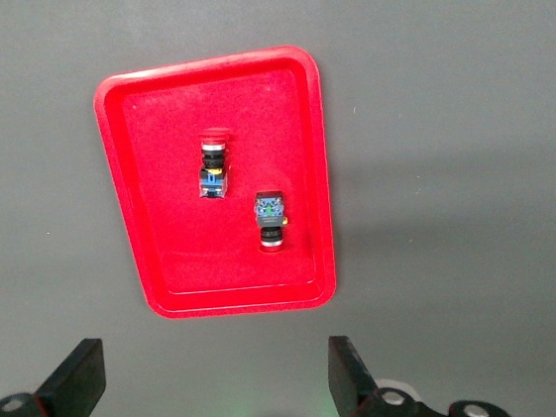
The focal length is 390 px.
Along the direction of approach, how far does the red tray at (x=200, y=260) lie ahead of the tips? Approximately 14.9 inches.
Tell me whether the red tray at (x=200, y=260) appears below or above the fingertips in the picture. Above.
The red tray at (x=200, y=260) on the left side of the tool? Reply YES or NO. YES.
